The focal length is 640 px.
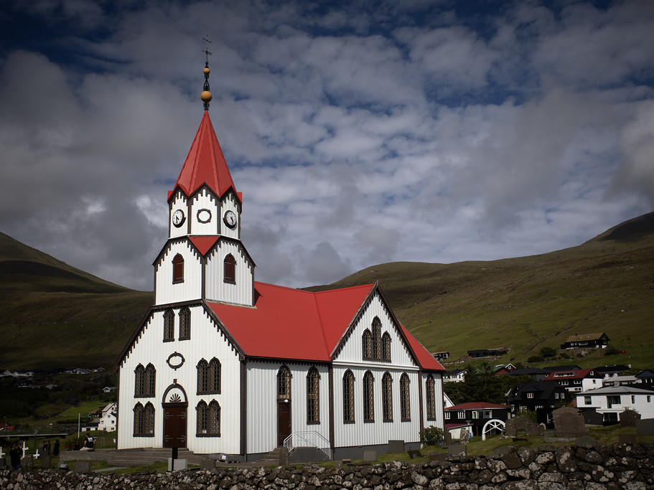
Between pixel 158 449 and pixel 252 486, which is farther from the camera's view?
pixel 158 449

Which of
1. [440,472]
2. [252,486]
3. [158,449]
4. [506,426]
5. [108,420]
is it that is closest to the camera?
[440,472]

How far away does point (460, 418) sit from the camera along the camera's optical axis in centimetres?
7674

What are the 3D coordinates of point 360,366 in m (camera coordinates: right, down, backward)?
(2.09, 7.69, -40.75)

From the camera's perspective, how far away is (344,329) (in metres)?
40.4

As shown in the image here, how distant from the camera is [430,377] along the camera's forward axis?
4793 cm

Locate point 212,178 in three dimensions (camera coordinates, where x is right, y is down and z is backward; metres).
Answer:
(-7.12, -4.09, -39.88)

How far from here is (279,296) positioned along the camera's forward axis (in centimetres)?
4319

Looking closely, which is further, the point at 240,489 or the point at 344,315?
the point at 344,315

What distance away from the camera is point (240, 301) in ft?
129

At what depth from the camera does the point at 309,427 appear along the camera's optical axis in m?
36.7

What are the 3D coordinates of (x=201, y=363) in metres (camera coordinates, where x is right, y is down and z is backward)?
(-6.93, 6.54, -35.47)

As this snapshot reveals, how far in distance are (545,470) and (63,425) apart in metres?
76.3

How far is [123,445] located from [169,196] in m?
15.2

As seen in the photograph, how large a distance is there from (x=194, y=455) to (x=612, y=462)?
23989mm

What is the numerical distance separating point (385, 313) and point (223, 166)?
14694 millimetres

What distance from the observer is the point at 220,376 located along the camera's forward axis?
34689 mm

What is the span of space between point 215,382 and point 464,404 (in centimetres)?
4737

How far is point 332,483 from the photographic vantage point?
18702 mm

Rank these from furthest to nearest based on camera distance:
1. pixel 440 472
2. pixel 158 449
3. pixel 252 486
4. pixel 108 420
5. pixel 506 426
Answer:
pixel 108 420
pixel 158 449
pixel 506 426
pixel 252 486
pixel 440 472

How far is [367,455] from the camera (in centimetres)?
2119

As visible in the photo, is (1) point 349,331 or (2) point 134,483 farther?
(1) point 349,331

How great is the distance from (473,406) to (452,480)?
60.1 meters
